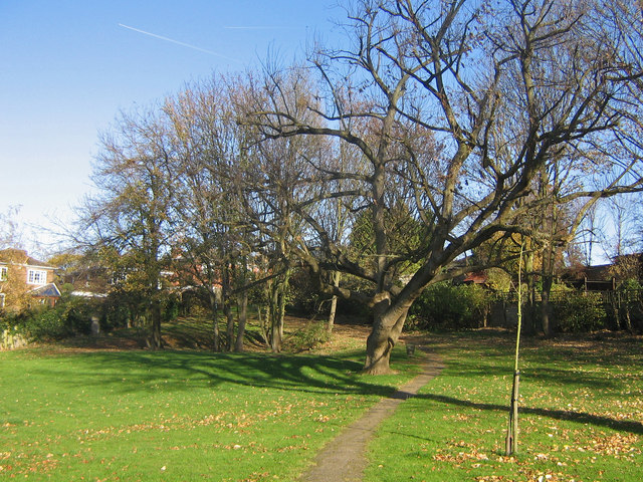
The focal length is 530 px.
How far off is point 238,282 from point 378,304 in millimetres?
10086

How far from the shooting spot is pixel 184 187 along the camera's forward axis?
24328 mm

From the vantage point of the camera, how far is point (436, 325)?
3666 cm

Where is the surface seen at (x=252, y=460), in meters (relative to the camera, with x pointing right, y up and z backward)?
(-1.09, -3.49, -8.39)

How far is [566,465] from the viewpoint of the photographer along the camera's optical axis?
7316 mm

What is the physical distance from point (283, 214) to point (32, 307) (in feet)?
83.1

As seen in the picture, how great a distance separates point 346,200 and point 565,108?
13.0 meters

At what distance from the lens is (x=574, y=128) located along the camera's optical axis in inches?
460

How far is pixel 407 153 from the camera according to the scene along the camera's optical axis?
1692 centimetres

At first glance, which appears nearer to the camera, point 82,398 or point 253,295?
point 82,398

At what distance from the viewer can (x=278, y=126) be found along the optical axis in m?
16.7

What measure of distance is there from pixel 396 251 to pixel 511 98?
7163 mm

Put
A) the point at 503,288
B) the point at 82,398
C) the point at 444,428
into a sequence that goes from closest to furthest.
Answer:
the point at 444,428 → the point at 82,398 → the point at 503,288

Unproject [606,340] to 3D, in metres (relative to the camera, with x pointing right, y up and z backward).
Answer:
(13.23, -4.64, -24.52)

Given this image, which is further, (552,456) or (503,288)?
(503,288)

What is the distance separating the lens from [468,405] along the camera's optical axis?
39.9 ft

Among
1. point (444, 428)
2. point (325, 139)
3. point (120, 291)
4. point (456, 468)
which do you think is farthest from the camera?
point (120, 291)

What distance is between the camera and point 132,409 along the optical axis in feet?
45.1

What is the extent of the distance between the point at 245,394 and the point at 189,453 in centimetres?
644

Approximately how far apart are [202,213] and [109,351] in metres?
10.4

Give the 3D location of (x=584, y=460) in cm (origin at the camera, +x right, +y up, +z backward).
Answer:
(376, -314, -755)

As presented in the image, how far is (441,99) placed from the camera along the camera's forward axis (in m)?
14.0
